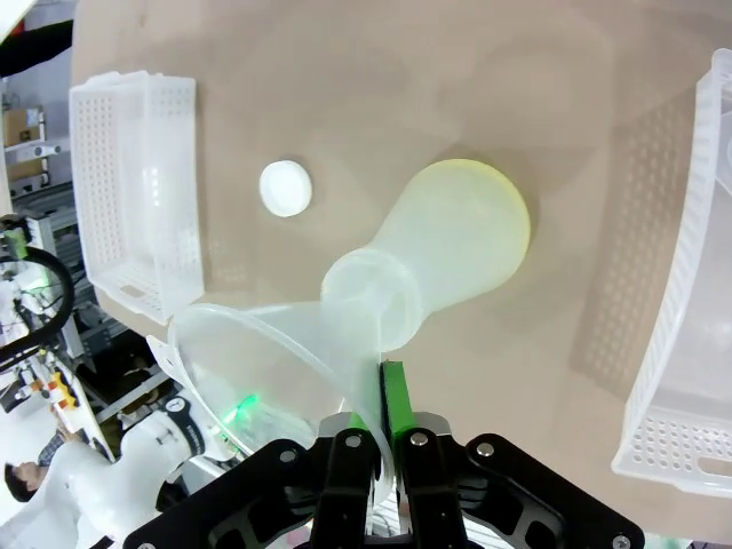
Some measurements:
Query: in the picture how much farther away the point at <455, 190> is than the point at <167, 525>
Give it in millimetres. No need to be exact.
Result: 178
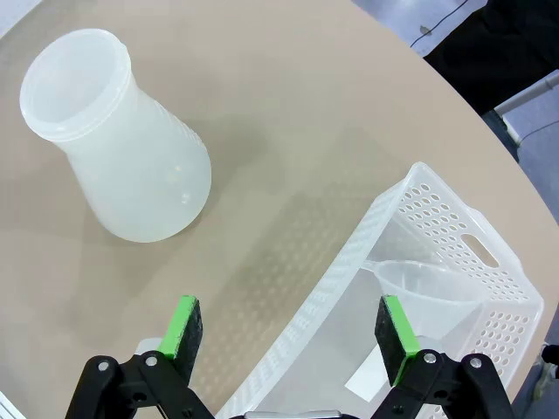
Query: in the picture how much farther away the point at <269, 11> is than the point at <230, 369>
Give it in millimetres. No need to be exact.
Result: 49
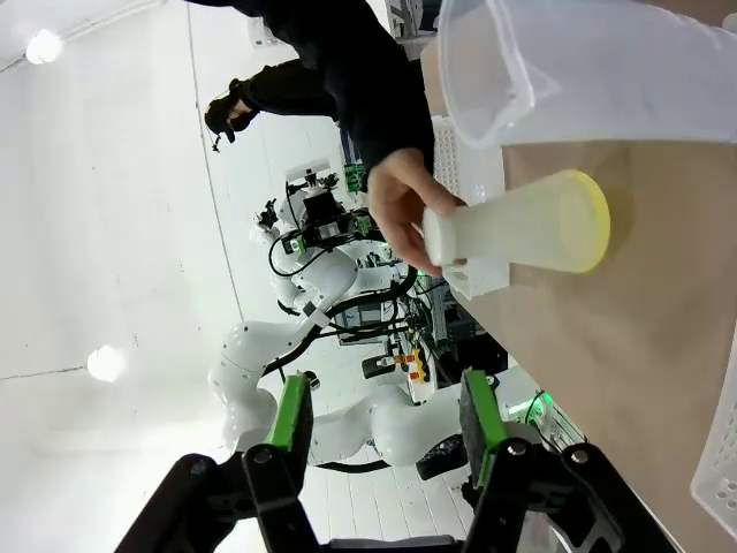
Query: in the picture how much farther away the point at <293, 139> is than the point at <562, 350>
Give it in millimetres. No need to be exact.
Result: 3325
